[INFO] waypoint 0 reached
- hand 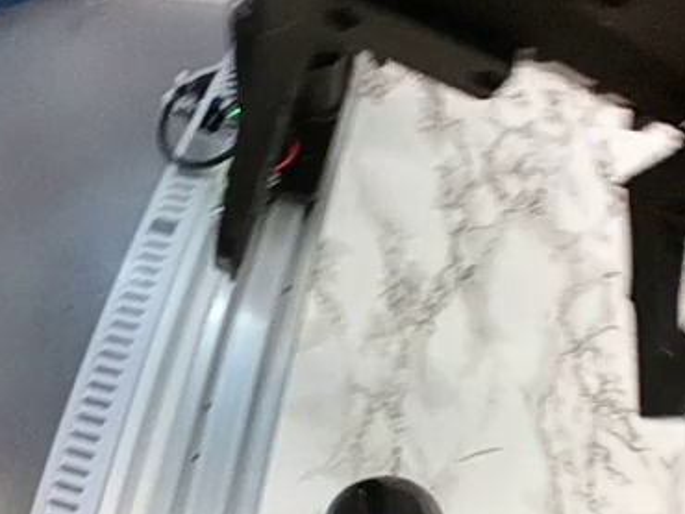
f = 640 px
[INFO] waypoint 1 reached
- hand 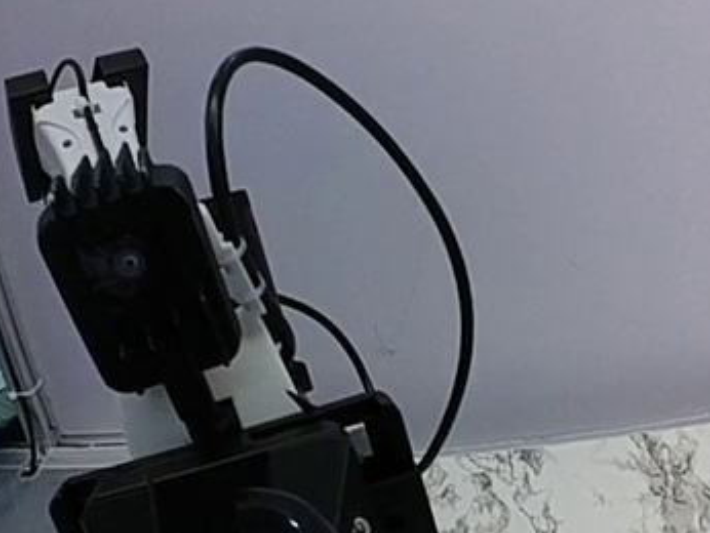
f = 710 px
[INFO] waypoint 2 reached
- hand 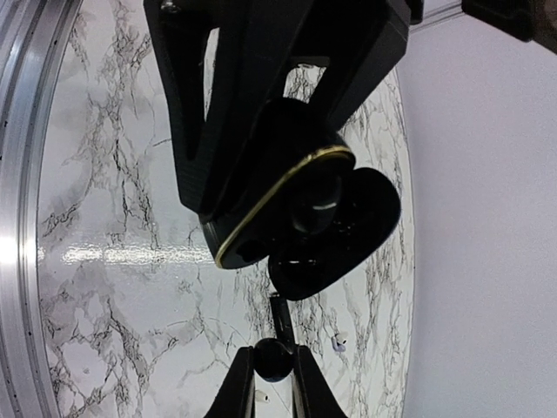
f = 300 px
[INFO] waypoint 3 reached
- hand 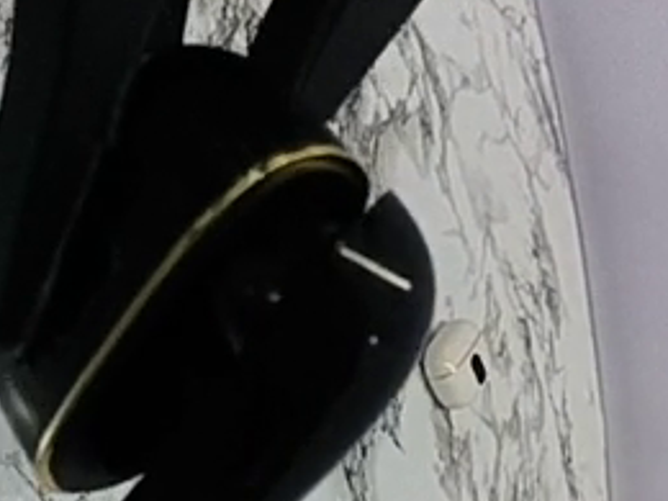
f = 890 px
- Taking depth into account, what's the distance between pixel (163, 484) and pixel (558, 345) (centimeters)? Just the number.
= 60.5
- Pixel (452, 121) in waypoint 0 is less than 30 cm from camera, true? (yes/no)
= No
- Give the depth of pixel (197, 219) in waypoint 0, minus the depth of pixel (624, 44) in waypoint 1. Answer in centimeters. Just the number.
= -13.3
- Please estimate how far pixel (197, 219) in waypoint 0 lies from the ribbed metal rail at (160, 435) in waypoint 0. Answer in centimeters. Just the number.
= 16.2
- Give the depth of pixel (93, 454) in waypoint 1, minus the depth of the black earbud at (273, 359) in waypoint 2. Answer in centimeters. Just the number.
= 63.6
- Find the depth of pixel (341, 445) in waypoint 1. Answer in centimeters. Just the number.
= 16.5
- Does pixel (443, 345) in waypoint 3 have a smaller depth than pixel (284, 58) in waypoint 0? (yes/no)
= No
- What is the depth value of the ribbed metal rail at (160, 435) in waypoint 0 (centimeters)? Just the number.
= 34.9
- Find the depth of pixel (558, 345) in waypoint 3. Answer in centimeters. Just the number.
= 66.6
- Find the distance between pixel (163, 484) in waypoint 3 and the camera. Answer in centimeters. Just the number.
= 9.3
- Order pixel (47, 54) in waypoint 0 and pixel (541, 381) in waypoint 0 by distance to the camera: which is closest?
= pixel (541, 381) in waypoint 0
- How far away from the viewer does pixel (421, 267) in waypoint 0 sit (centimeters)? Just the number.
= 44.0
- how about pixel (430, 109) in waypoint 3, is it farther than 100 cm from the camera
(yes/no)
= No
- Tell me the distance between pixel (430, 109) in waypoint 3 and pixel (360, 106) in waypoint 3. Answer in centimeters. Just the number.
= 7.8
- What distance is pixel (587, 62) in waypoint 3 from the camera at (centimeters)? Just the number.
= 78.8
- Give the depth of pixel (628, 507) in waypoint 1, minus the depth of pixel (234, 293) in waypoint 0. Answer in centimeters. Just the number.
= 14.4
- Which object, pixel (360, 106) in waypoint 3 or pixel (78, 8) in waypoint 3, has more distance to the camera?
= pixel (360, 106) in waypoint 3
